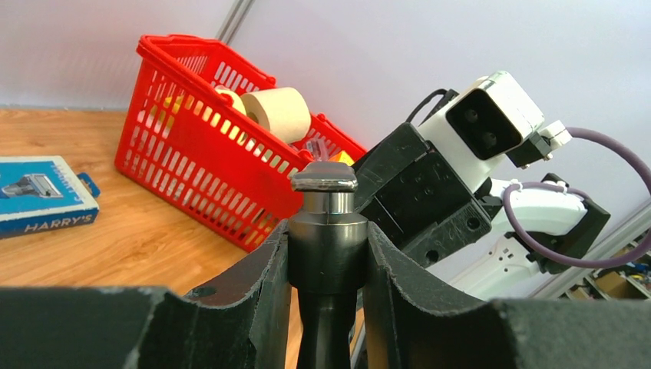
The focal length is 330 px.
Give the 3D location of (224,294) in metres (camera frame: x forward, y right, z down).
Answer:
(0.071, -0.023, 0.023)

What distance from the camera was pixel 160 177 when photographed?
577 millimetres

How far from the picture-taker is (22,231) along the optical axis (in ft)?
1.300

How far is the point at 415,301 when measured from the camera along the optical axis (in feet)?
0.219

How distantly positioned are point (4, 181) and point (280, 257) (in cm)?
49.6

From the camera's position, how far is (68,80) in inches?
24.56

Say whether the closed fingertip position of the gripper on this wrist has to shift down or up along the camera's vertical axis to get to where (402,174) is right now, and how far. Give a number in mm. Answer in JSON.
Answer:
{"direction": "up", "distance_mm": 26}

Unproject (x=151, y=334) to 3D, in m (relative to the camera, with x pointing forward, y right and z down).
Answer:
(0.036, -0.019, 0.016)

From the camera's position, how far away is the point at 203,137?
1.743 ft

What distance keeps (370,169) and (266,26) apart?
0.786 m

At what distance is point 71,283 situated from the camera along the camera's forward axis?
0.395 m

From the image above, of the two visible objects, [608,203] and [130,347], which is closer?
[130,347]

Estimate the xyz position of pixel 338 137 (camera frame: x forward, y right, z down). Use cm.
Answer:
(79.7, 1.8, -12.1)

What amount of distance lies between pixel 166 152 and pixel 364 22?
535mm

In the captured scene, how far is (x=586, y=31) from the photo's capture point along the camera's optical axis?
66.3 centimetres

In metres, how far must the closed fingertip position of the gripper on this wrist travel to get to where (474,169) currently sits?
0.116

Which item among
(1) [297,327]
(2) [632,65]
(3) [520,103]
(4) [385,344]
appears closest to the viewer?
(4) [385,344]

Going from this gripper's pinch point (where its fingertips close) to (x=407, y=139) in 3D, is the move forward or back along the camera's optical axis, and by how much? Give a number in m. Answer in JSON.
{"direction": "forward", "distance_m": 0.053}

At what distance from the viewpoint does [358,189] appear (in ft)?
0.662

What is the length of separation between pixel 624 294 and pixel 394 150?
18.279 feet

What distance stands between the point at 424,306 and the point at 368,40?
816 millimetres

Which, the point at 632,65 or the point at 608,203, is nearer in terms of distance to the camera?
the point at 632,65

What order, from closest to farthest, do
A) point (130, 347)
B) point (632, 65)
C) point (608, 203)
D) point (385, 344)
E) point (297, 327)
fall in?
point (130, 347) → point (385, 344) → point (297, 327) → point (632, 65) → point (608, 203)

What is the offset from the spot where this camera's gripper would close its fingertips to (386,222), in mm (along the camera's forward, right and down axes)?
(78, 39, 6)

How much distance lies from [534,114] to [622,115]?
0.691 m

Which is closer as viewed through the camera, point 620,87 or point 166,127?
point 166,127

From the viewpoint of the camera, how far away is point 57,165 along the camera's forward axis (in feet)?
1.548
